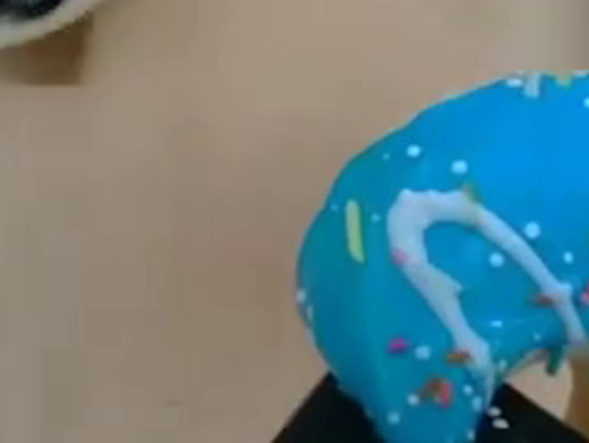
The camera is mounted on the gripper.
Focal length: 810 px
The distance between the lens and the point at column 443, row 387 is 7.8 centimeters.
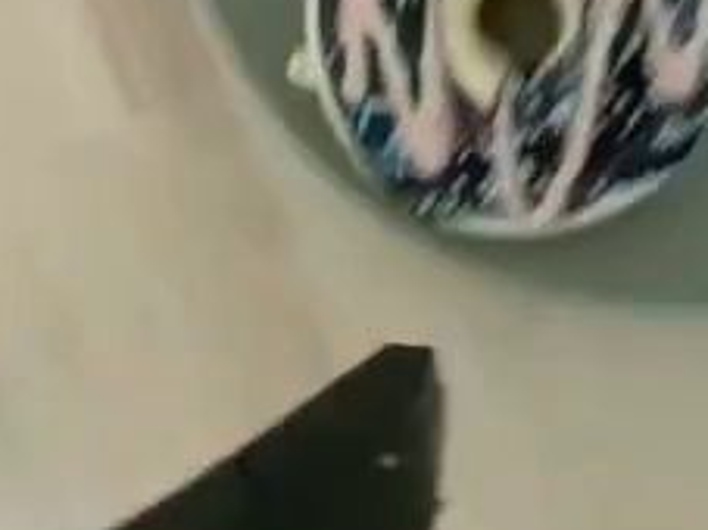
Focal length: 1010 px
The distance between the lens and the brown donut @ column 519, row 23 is 18.1 centimeters.
